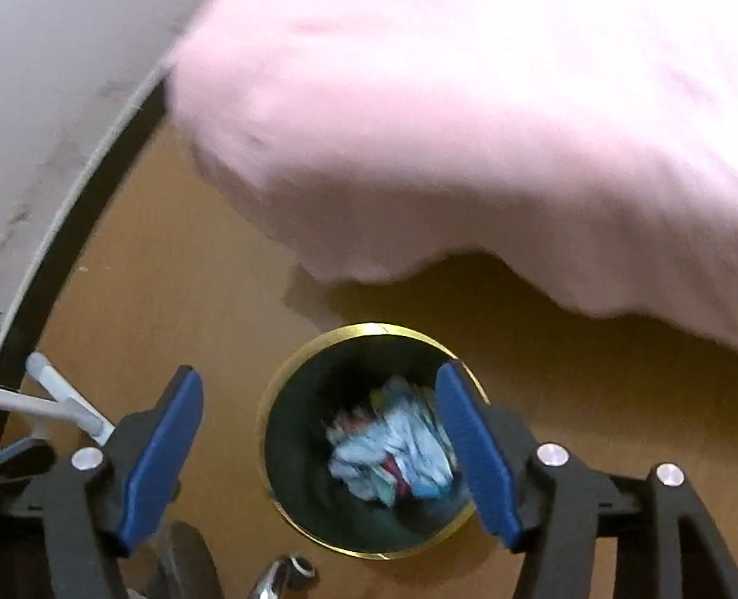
Of the two, the trash at [390, 458] and the point at [68, 398], which is closest to the camera?
Answer: The trash at [390, 458].
Which of the point at [459, 543] and the bin at [270, 423] is the camera farther from?
Answer: The point at [459, 543].
Please identify which of the point at [145, 327] and the point at [268, 412] is nearest the camera.
Answer: The point at [268, 412].
Less than 100 centimeters between the lens and the point at [385, 364]? Reply YES or NO.
Answer: YES.
